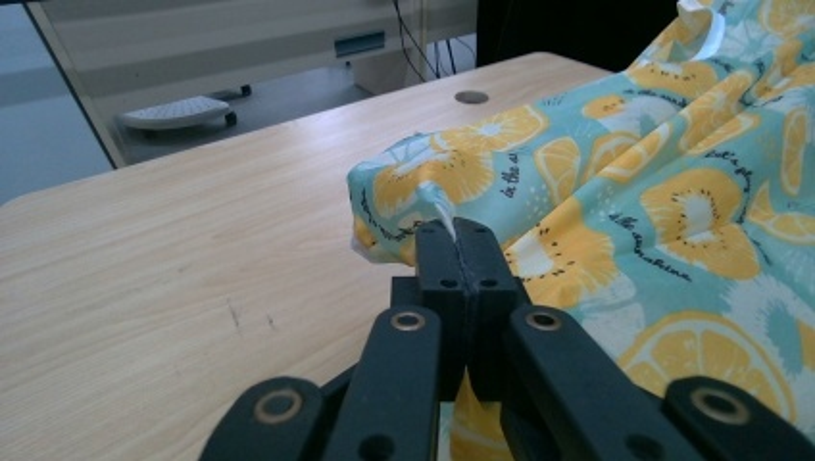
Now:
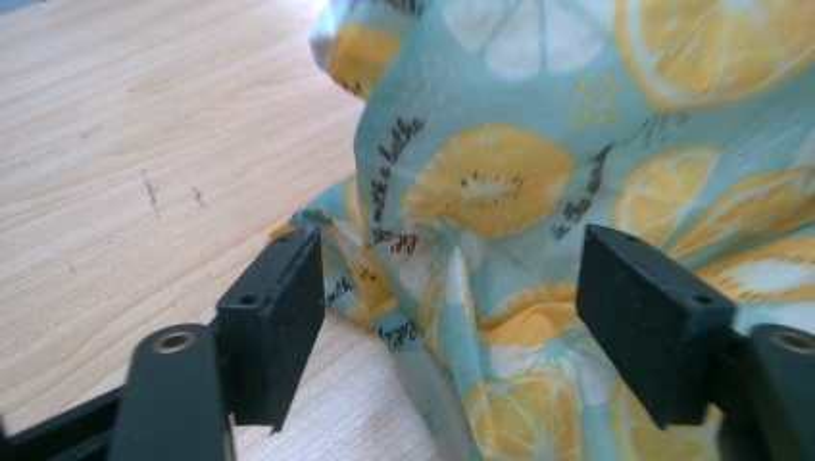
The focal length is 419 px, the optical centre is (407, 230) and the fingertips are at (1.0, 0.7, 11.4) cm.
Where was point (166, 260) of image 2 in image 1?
[248, 369]
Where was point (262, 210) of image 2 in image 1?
[319, 335]
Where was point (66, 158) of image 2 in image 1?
[168, 287]
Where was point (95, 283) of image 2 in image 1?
[196, 384]
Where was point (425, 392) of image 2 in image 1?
out of view
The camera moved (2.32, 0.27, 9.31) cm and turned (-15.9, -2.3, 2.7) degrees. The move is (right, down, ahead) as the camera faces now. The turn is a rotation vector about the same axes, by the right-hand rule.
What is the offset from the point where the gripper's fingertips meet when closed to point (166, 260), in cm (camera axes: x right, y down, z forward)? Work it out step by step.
In image 1: (248, 369)
Lens distortion: small
Without the rotation = (248, 369) rotated by (15.9, 2.3, -2.7) degrees = (278, 253)
Parallax in x = 278 − 166 = 112 px
Pixels from centre = 278 − 407 = -129 px
Depth = (focal length × move right − pixels from centre × move ahead) / parallax = (419 × 2.32 − (-129) × 9.31) / 112 = (972.08 − (-1200.99)) / 112 = 2173.07 / 112 = 19.4 cm
Right of the camera = (x − centre x) × depth / focal length = (166 − 407) × 19.4 / 419 = -11.2 cm
Down from the camera = (y − centre y) × depth / focal length = (260 − 230) × 19.4 / 419 = 1.4 cm
Offset = (right, down, depth) − fingertips = (-11.2, 1.4, 19.4) − (1.0, 0.7, 11.4) = (-12.2, 0.7, 8.0) cm
If I closed now, would that point be between the fingertips? no
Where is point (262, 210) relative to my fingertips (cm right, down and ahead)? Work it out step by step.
In image 1: (319, 335)
Lens distortion: small
Without the rotation = (319, 335) rotated by (15.9, 2.3, -2.7) degrees = (341, 220)
Parallax in x = 341 − 262 = 79 px
Pixels from centre = 341 − 407 = -66 px
Depth = (focal length × move right − pixels from centre × move ahead) / parallax = (419 × 2.32 − (-66) × 9.31) / 79 = (972.08 − (-614.46)) / 79 = 1586.54 / 79 = 20.1 cm
Right of the camera = (x − centre x) × depth / focal length = (262 − 407) × 20.1 / 419 = -7.0 cm
Down from the camera = (y − centre y) × depth / focal length = (210 − 230) × 20.1 / 419 = -1.0 cm
Offset = (right, down, depth) − fingertips = (-7.0, -1.0, 20.1) − (1.0, 0.7, 11.4) = (-8.0, -1.7, 8.7) cm
If I closed now, would that point be between the fingertips? no
